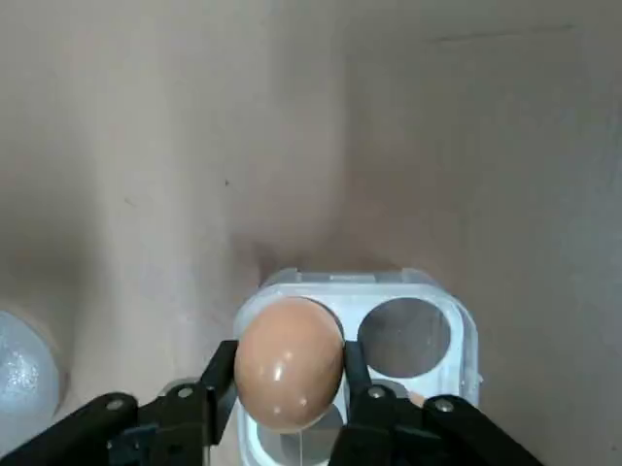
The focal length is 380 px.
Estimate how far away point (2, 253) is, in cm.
19.8
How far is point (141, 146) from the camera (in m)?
0.184
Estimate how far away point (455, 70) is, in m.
0.171
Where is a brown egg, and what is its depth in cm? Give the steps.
Location: (289, 364)
Endpoints: (289, 297), (289, 433)
Span in the image = 433 - 297 = 136 px
True span ~ 4.8 cm
Depth = focal length * true span / span in the image = 380 * 4.8 / 136 = 13.4 cm
